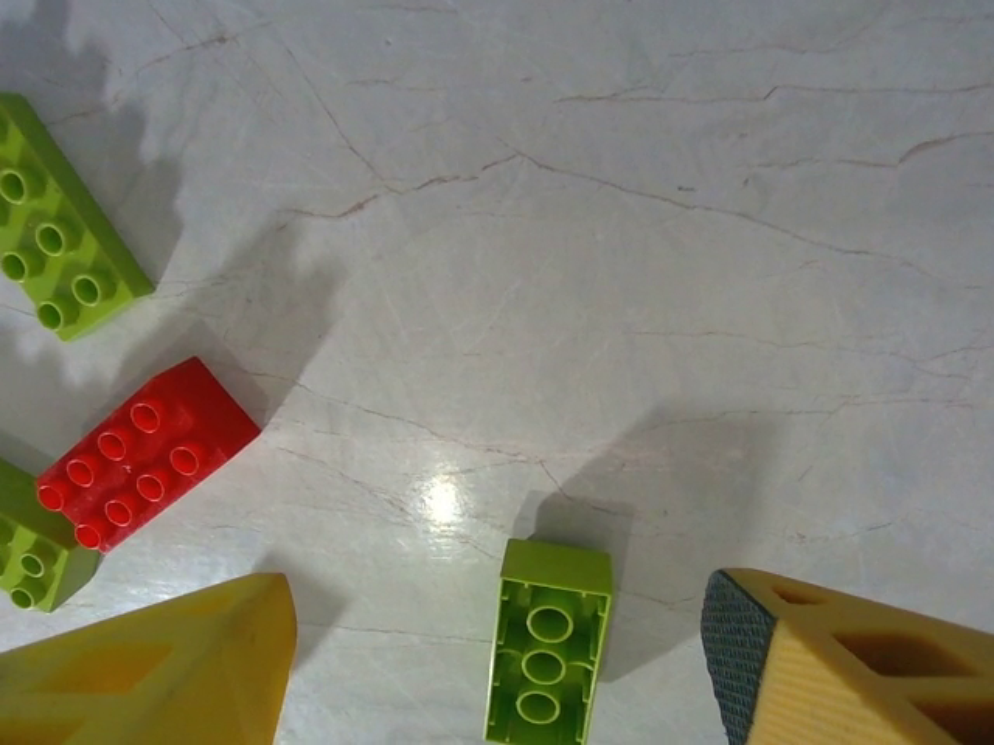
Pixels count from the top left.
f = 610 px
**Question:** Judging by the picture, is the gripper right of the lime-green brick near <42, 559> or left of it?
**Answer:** Right

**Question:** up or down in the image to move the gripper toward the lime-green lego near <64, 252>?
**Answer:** Up

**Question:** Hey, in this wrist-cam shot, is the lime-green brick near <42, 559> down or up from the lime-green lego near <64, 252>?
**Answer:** Down

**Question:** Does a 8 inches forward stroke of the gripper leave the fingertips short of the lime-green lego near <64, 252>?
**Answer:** No

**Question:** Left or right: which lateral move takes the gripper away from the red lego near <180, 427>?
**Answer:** Right

